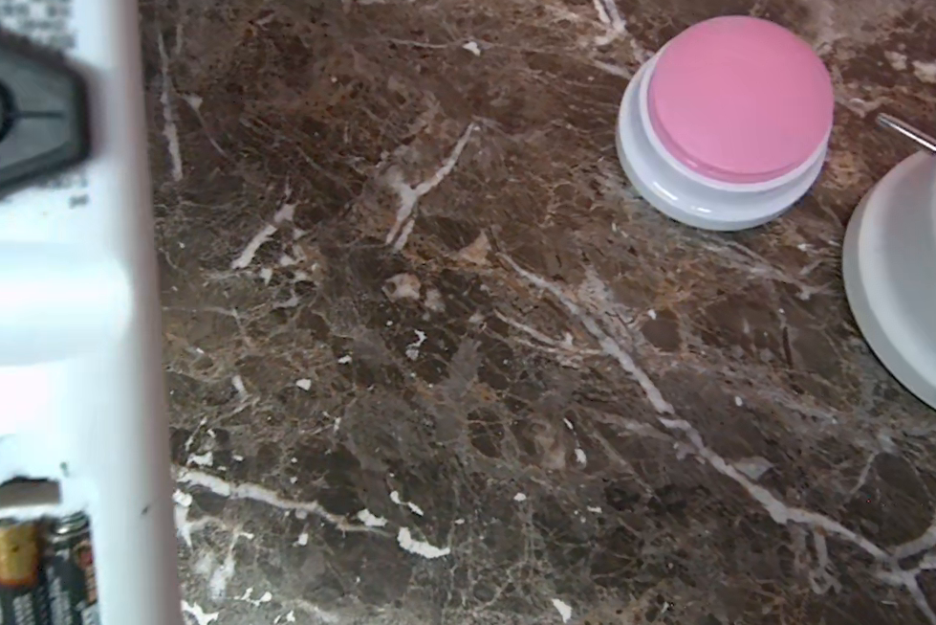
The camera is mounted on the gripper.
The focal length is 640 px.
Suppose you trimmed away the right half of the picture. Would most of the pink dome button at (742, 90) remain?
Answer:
no
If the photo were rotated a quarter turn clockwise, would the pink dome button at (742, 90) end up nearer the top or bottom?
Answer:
bottom
